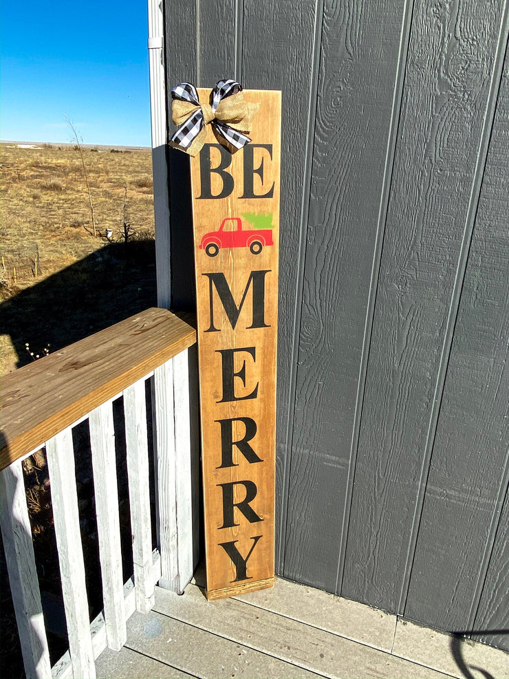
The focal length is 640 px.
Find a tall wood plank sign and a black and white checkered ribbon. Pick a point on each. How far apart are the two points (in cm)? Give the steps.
Tall wood plank sign: pixel (239, 347), depth ≈ 202.4 cm
Black and white checkered ribbon: pixel (199, 119), depth ≈ 173.3 cm
Offset across the image ≈ 62.6 cm
Depth offset = 202.4 - 173.3 = 29.1 cm
Distance = √(offset across the image² + depth offset²) = √(62.6² + 29.1²) = 69.0 cm
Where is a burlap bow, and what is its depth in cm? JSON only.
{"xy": [212, 113], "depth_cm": 175.3}
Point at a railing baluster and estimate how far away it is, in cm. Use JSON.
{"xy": [107, 523], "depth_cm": 187.4}
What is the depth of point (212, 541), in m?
2.226
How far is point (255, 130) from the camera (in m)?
1.810
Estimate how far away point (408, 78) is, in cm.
172.6
